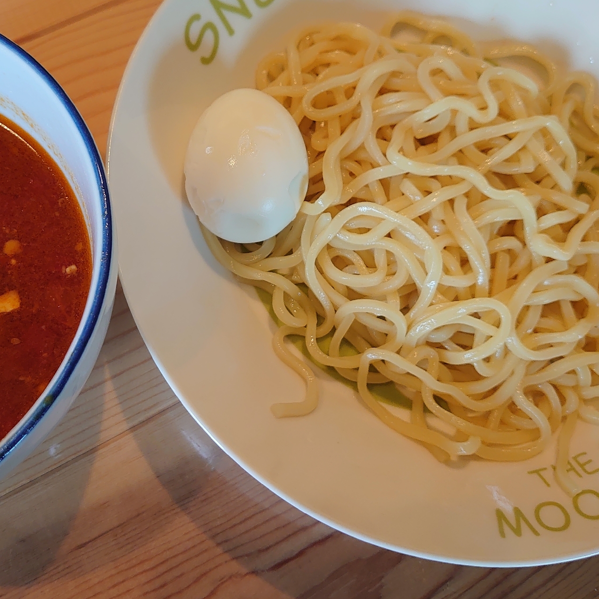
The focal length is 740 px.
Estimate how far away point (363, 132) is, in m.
0.297
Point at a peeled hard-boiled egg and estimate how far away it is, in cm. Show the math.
Pixel: (245, 166)
Opposite edges: (244, 241), (247, 88)
Size in pixels = √((247 − 244)² + (241 − 88)²) = 153 px
Actual size ≈ 5.6 cm
Depth = focal length × actual size / size in pixels = 740 × 5.6 / 153 = 27.1 cm
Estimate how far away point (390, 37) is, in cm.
32.0
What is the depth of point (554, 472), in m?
0.262
